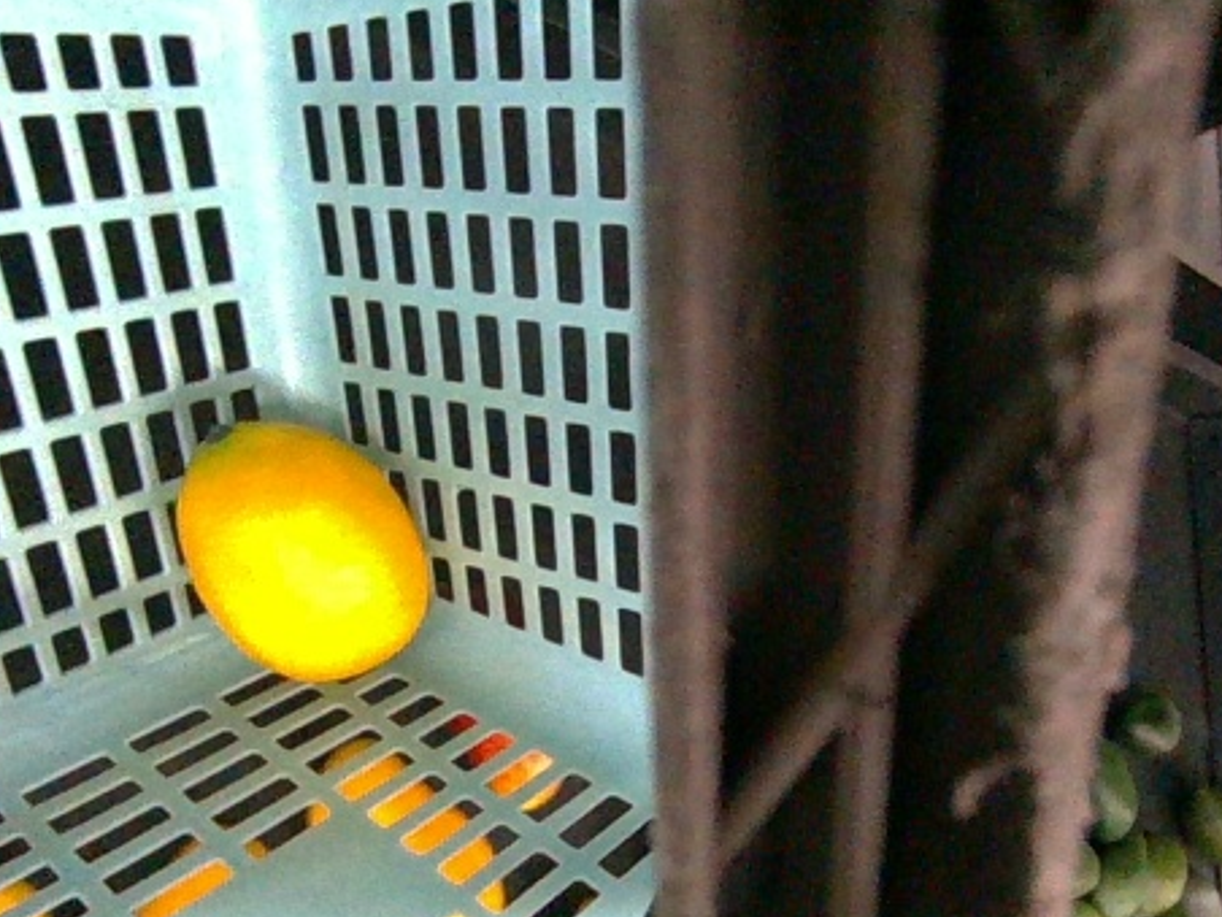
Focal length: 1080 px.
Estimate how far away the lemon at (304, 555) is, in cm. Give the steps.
Physical span ≈ 7.5 cm
Opposite edges: (232, 431), (371, 669)
Span in pixels = √((371 − 232)² + (669 − 431)²) = 276 px
Depth = focal length × physical span / span in pixels = 1080 × 7.5 / 276 = 29.3 cm
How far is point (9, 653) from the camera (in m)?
0.28
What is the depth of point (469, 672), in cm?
32.2
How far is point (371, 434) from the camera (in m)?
0.32
